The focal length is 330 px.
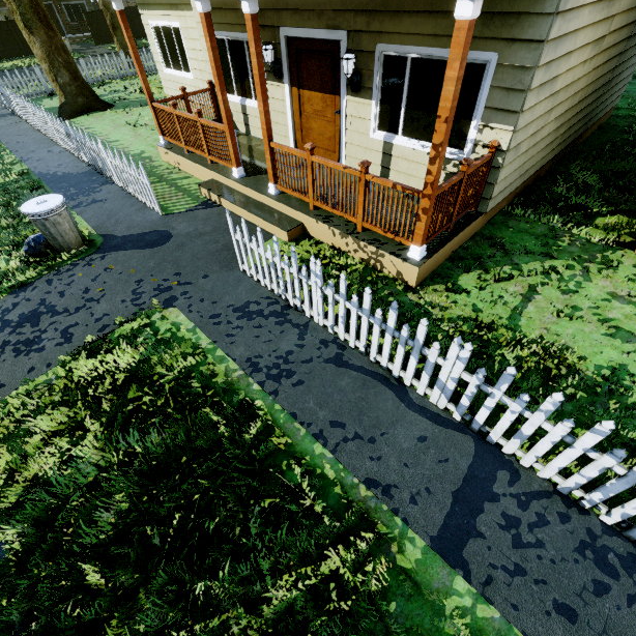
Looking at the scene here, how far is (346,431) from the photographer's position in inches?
141

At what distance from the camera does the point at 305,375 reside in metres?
4.11

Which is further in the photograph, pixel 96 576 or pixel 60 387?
pixel 60 387

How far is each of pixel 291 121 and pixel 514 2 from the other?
4.69 meters

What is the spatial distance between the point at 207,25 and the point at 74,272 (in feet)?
15.4

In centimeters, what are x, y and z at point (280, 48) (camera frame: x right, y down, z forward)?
(-77, -549, 678)

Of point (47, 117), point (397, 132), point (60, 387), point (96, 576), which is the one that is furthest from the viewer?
point (47, 117)

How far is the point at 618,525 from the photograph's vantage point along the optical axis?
2.91m

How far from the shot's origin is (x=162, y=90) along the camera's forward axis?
1432 cm

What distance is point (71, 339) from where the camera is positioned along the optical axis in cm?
475

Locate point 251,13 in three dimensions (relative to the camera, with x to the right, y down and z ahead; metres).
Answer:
(-0.93, -4.21, 4.61)

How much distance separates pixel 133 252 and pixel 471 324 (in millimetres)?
5913

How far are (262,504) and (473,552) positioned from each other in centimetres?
185

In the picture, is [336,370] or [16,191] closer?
[336,370]

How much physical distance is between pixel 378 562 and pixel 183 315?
3.93 meters

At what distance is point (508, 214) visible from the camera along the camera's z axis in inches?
246

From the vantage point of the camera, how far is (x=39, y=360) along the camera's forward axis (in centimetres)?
453

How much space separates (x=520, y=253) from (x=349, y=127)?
13.1ft

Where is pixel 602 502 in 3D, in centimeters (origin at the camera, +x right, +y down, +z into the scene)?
(258, 168, 304)

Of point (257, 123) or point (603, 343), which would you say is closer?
point (603, 343)

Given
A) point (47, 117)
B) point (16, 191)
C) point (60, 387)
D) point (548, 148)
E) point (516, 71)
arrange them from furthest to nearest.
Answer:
point (47, 117) > point (16, 191) > point (548, 148) > point (516, 71) > point (60, 387)

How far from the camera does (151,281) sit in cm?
553

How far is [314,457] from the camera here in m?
3.42
